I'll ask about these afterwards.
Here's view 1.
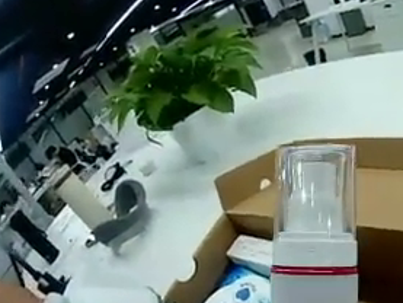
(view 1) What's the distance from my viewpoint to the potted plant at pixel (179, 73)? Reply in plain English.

Roughly 66.3 cm.

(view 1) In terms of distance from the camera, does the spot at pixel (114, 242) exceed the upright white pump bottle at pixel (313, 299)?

Yes.

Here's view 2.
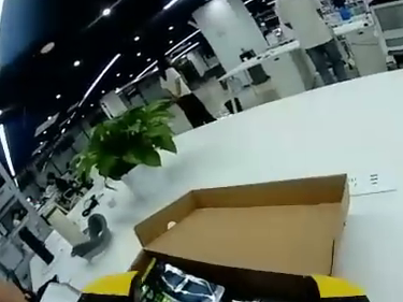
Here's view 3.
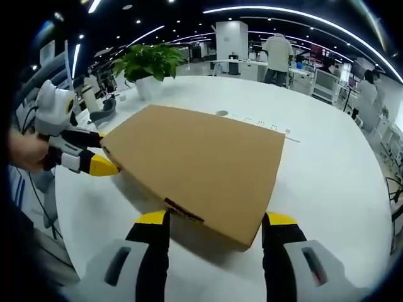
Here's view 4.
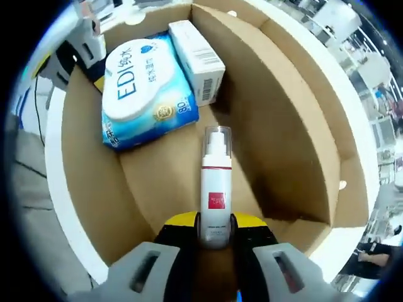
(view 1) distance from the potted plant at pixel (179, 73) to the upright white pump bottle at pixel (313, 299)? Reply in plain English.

It comes to 62.9 cm.

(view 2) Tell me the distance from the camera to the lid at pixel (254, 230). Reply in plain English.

29.3 cm.

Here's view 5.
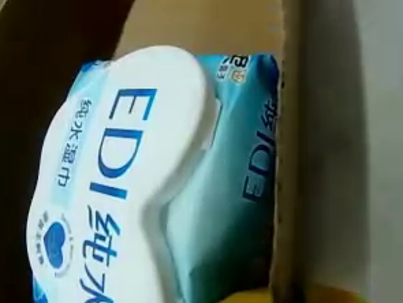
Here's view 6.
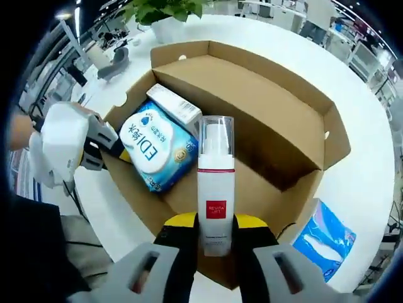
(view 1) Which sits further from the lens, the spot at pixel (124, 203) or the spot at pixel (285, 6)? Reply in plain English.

The spot at pixel (285, 6) sits farther back.

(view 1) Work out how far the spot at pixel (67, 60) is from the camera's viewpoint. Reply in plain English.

The camera is 576.2 cm from the spot at pixel (67, 60).

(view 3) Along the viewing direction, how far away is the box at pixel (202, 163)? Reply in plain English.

Somewhere near 12.9 cm.

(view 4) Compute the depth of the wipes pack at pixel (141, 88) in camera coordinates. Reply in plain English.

Estimated at 8.6 cm.

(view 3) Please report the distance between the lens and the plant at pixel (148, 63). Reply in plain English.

Estimated at 45.3 cm.

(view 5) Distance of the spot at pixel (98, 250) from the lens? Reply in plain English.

That's 8.3 cm.

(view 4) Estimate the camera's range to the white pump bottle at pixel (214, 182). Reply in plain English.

Depth: 9.6 cm.

